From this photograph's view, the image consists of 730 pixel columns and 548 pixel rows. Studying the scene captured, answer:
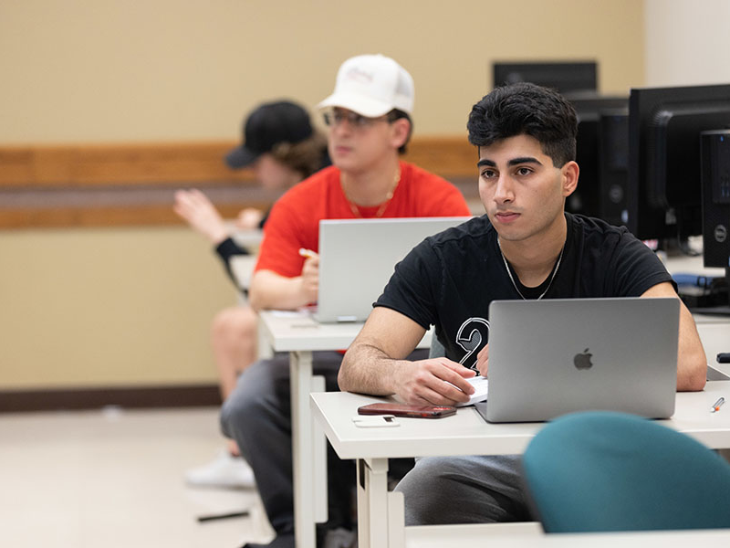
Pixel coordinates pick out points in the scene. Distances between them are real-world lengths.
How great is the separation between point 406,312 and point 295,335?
0.92 m

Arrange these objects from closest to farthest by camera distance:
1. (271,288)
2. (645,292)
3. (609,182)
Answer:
(645,292) < (271,288) < (609,182)

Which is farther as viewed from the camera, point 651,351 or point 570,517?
point 651,351

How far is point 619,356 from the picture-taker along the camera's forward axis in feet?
10.3

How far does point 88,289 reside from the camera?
9.81 metres

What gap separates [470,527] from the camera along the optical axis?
3.20 meters

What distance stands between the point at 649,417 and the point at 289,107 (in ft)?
15.9

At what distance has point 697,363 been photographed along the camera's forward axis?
3679mm

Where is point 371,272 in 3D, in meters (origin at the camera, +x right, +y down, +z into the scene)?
(0.02, 0.00, 5.05)

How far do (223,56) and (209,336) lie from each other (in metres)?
1.35

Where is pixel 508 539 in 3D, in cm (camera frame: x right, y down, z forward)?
(15, 28, 221)

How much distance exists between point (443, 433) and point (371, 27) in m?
6.86

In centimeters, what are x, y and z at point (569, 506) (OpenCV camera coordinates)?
(24, 27, 244)

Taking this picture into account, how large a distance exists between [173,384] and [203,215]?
236cm

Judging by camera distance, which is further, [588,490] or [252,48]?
[252,48]

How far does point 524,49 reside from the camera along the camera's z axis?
10.1 m

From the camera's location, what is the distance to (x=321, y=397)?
3.71 meters

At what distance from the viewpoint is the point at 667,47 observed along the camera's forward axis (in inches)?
329

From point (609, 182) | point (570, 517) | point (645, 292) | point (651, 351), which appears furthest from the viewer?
point (609, 182)

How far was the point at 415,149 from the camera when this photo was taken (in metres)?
9.94

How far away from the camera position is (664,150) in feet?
17.6

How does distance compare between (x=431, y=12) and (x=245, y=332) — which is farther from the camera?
(x=431, y=12)

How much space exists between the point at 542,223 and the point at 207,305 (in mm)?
6139
